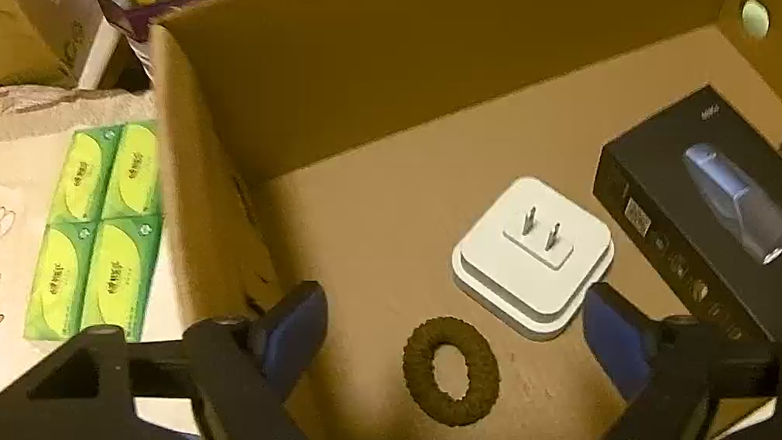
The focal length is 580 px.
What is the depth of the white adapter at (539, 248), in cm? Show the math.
Physical size ~ 6.1 cm
Endpoints: (492, 311), (573, 203)
Apparent size = sqrt((573 - 492)**2 + (311 - 203)**2) = 135 px
Distance from the camera = focal length * physical size / apparent size = 580 * 6.1 / 135 = 26.2 cm
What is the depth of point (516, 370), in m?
0.246
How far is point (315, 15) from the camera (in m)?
0.234
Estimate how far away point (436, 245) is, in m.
0.285
